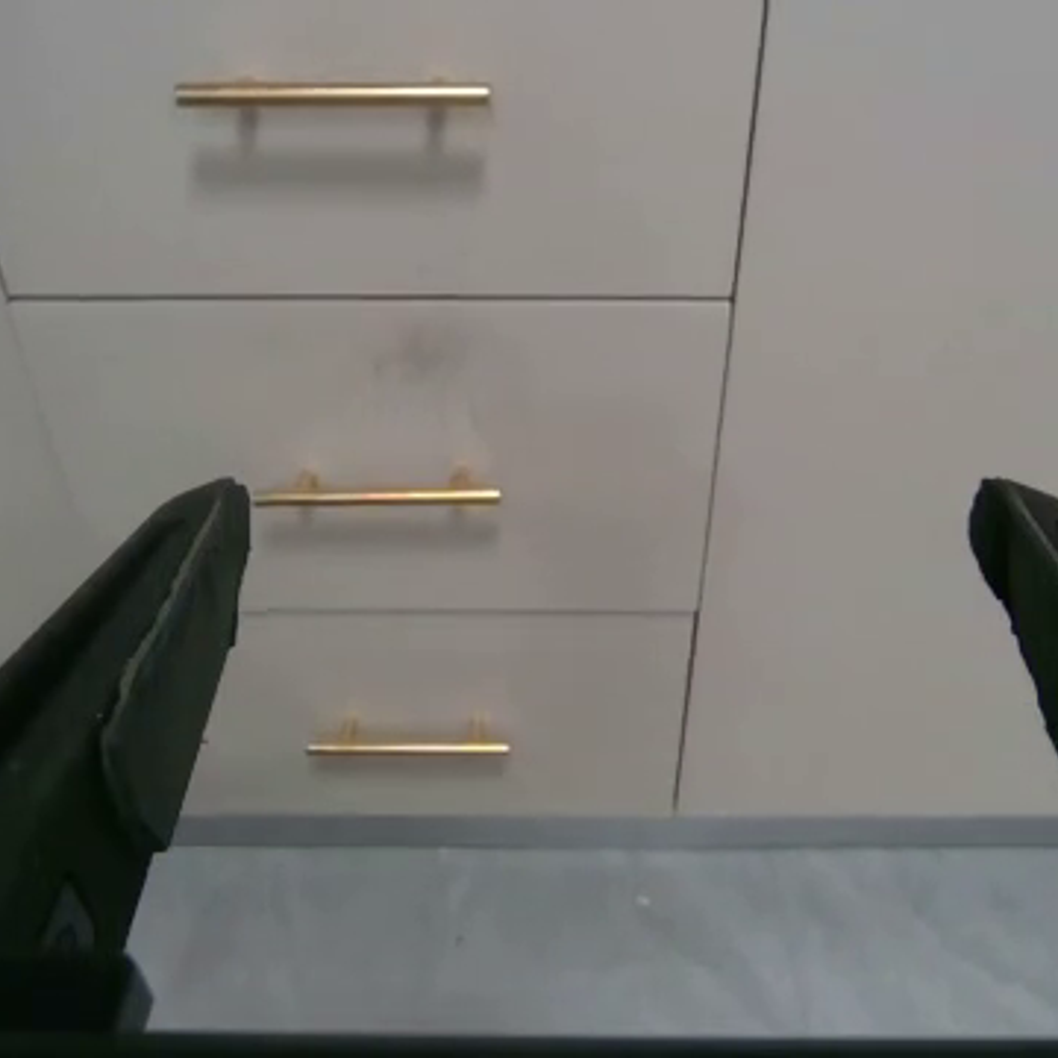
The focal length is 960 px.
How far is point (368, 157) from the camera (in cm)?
47.8
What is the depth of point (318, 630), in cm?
66.3
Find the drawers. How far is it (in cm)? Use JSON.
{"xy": [345, 383], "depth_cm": 55.1}
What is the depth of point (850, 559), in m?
0.622
